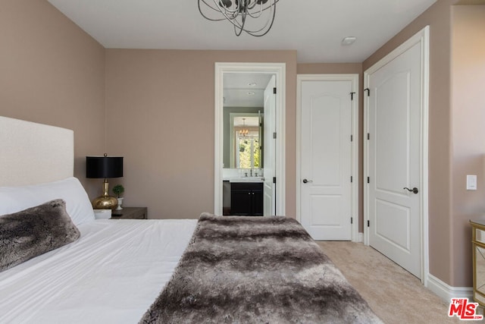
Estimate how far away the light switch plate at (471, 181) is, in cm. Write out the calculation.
Edge pixels: (471, 174), (471, 190)
Physical span ≈ 13.1 cm
Span in pixels = 190 - 174 = 16 px
Focal length ≈ 230 px
Depth = focal length * physical span / span in pixels = 230 * 13.1 / 16 = 188.3 cm
